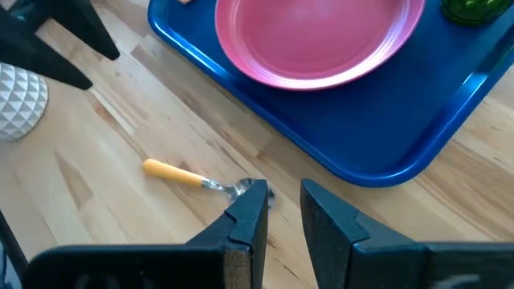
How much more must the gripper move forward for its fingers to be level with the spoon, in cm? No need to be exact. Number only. 21
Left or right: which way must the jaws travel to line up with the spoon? left
